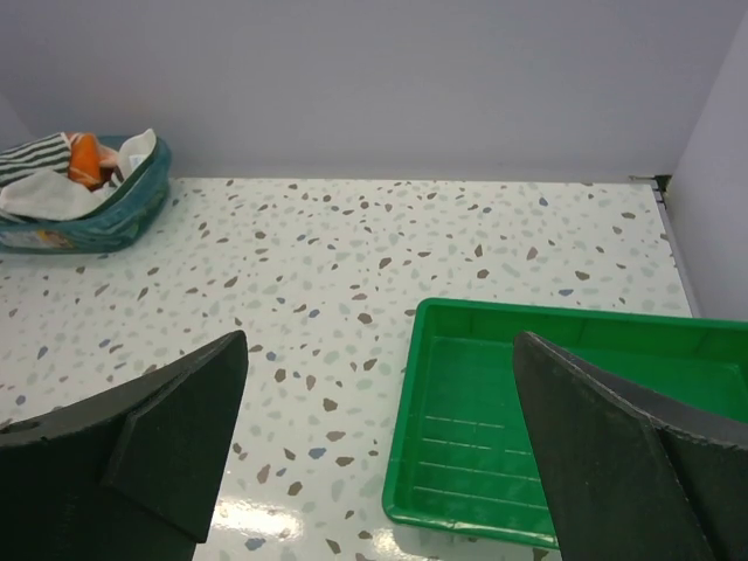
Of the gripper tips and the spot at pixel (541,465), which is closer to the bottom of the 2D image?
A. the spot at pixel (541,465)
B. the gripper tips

A. the spot at pixel (541,465)

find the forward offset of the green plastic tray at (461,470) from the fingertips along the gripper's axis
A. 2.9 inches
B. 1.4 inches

A. 2.9 inches

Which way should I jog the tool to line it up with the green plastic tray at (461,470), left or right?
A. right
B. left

A. right

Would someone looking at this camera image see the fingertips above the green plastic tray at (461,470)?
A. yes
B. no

A. yes

